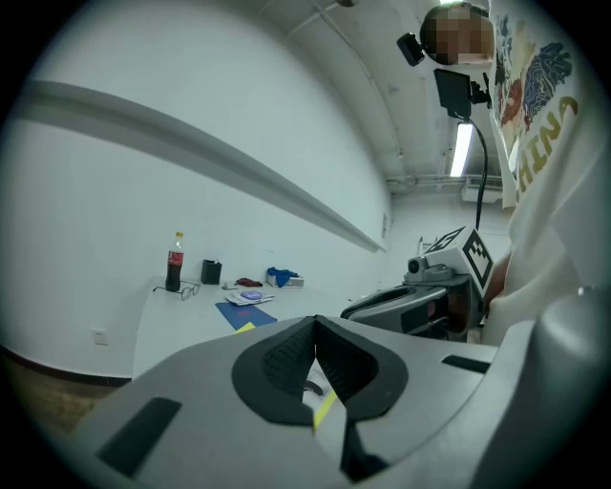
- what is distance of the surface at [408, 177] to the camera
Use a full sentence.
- The surface at [408, 177] sits 256.9 cm from the camera.
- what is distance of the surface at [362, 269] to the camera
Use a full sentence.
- The surface at [362, 269] sits 253.3 cm from the camera.
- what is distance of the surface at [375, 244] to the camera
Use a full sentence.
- The surface at [375, 244] sits 271.2 cm from the camera.
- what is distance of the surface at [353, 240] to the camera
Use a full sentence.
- The surface at [353, 240] sits 215.3 cm from the camera.
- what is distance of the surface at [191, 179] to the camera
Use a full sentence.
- The surface at [191, 179] sits 62.5 cm from the camera.
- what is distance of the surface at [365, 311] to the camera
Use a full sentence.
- The surface at [365, 311] sits 12.1 cm from the camera.
